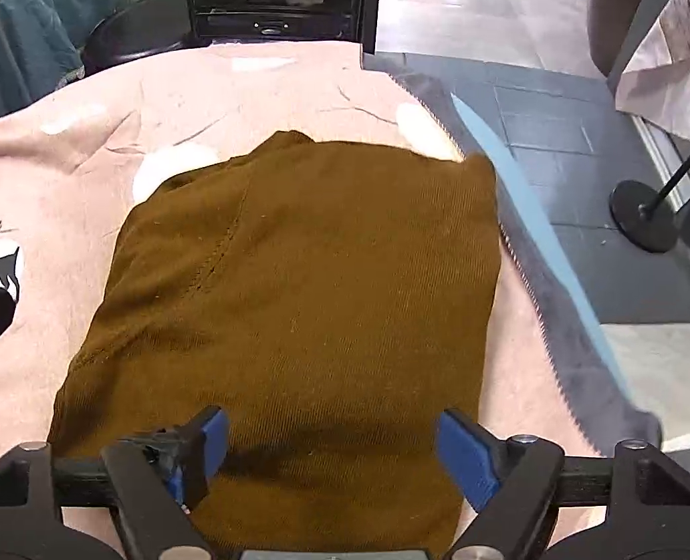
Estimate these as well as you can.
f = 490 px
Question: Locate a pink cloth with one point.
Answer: 0,178

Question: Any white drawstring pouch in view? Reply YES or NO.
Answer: NO

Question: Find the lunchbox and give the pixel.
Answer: The camera can't see the lunchbox from here.

